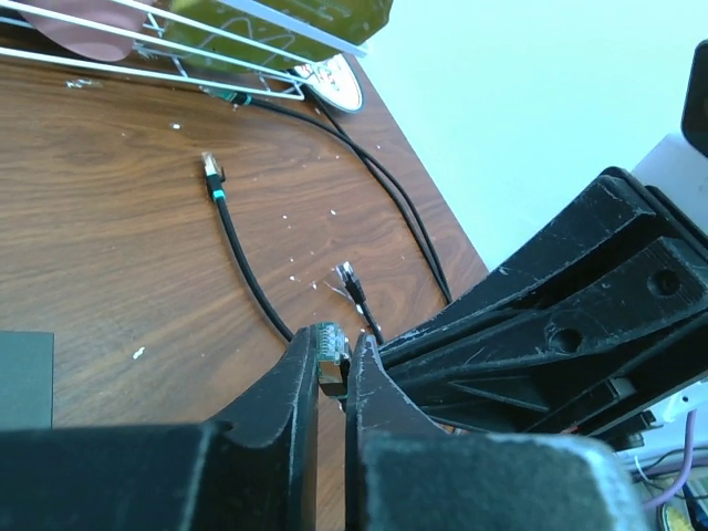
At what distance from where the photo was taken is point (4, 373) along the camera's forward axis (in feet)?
0.576

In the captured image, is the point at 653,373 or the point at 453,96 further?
the point at 453,96

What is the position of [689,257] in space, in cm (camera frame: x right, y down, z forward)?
(9.7, -0.3, 12.5)

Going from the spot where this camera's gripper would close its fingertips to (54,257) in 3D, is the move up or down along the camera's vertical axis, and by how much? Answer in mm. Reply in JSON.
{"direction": "up", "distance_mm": 31}

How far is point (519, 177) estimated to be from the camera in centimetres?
78.2

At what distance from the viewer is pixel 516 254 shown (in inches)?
6.33

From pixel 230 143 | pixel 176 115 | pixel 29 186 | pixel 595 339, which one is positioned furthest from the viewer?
pixel 230 143

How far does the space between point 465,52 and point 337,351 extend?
31.38 inches

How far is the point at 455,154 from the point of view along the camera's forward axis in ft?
2.714

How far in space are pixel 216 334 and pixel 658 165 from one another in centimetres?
25.9

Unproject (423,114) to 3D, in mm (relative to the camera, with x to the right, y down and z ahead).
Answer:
(121, -302, 842)

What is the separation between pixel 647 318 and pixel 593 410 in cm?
4.8

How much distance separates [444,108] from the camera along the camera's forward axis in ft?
2.691

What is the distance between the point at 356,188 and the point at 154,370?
0.360 meters

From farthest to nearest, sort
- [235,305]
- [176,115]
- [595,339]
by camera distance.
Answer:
1. [176,115]
2. [235,305]
3. [595,339]

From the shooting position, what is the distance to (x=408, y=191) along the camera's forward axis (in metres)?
0.680

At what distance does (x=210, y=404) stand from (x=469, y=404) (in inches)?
6.46

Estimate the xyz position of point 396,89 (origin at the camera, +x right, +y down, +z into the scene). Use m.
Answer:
(0.071, -0.359, 0.857)

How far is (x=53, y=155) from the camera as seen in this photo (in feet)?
0.868

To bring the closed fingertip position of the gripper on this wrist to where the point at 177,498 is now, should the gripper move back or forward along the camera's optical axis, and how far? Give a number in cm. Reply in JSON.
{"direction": "back", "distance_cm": 11.1}

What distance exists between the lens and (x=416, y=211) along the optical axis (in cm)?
62.8

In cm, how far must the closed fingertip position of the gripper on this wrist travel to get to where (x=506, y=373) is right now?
6.7

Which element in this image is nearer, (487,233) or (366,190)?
(366,190)

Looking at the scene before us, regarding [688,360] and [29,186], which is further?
[29,186]

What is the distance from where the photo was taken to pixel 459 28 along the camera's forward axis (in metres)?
0.774

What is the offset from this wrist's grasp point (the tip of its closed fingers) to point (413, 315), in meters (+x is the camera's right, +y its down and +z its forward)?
(0.068, 0.030, 0.351)

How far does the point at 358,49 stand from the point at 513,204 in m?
0.468
